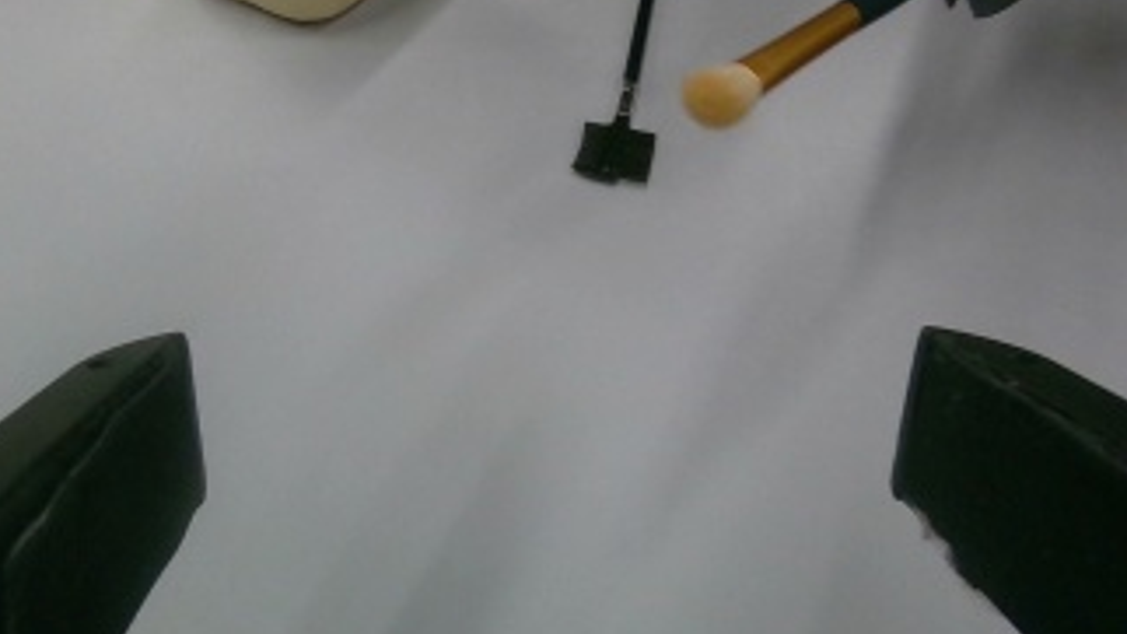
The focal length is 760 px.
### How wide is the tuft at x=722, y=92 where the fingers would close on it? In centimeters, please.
1.3 centimeters

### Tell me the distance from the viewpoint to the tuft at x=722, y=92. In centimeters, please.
13.0 centimeters

